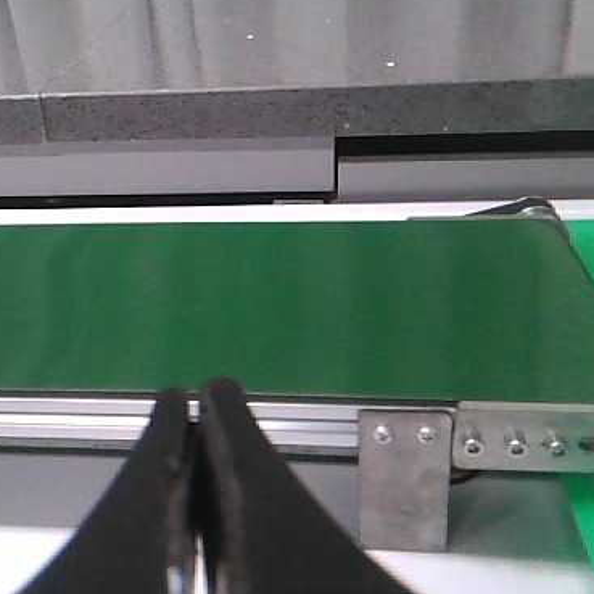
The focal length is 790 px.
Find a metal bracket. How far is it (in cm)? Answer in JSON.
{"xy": [404, 443], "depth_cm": 29.2}
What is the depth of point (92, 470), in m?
0.369
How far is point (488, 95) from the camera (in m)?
0.545
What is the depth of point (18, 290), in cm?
38.2
